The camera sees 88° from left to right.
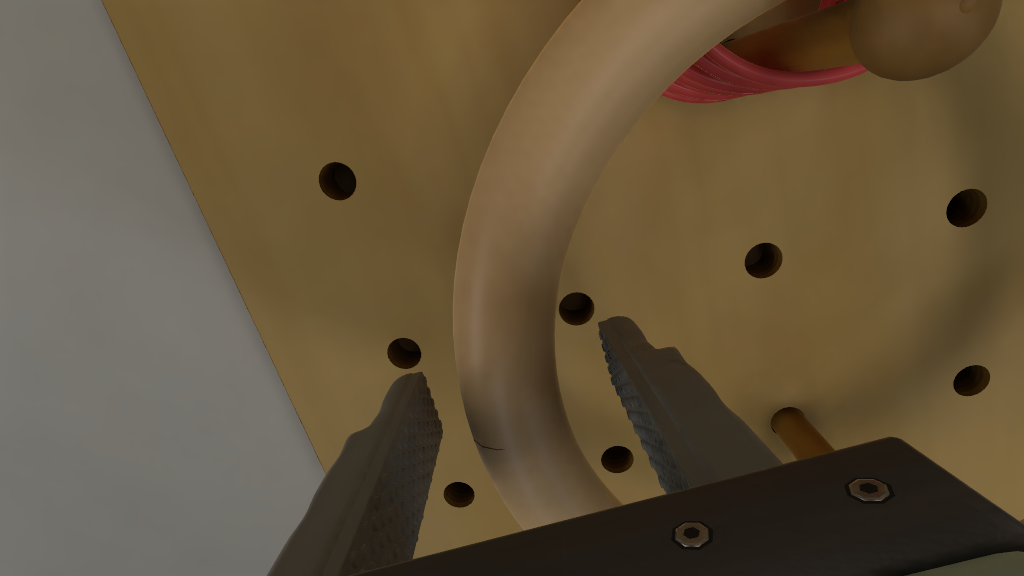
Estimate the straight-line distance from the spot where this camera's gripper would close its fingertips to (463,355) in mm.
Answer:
49

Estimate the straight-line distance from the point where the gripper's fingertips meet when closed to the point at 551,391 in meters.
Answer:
0.040

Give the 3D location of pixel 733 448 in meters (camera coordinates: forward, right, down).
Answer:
(0.092, 0.038, 0.028)

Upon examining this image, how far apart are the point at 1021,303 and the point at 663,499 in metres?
0.250

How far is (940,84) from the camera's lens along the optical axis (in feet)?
0.652

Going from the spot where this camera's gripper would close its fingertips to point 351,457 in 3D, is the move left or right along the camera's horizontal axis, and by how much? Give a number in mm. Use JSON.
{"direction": "left", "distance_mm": 42}

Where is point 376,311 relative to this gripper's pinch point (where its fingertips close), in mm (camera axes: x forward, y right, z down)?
(51, -62, -21)

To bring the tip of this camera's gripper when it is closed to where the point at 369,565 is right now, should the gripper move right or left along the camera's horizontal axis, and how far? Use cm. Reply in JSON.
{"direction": "left", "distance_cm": 3.0}

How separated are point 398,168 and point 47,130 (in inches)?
6.73

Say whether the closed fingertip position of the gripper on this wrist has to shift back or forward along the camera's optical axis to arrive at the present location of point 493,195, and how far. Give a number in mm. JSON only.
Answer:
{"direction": "back", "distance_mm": 59}

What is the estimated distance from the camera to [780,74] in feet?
0.481

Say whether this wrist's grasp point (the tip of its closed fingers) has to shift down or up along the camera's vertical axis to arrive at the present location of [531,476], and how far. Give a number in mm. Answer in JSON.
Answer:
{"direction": "down", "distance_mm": 20}

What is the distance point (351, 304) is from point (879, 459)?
205mm

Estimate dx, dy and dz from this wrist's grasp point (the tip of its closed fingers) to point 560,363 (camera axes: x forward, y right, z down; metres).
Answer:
(0.057, 0.020, 0.003)

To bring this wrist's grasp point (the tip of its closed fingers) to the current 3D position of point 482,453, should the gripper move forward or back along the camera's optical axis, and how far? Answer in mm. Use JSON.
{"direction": "back", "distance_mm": 33}

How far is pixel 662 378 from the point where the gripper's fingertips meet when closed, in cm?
6.8

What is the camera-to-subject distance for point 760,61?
0.526ft

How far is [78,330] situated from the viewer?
27.5cm

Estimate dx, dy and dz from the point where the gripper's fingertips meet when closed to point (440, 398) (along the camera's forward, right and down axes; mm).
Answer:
(64, -36, 20)

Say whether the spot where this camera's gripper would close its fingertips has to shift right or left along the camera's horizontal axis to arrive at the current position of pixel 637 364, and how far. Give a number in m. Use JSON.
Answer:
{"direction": "right", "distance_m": 0.030}
